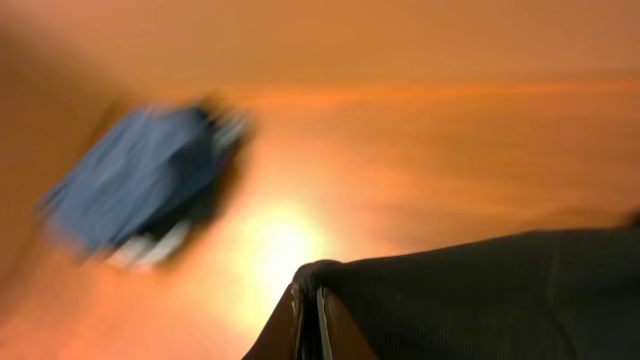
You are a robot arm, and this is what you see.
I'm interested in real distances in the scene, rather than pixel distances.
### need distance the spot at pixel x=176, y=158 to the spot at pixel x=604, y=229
~49.2 centimetres

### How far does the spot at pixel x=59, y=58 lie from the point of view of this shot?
~69.3 centimetres

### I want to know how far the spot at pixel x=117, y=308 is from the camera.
~50.9 centimetres

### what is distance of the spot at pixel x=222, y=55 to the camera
~54.6 centimetres

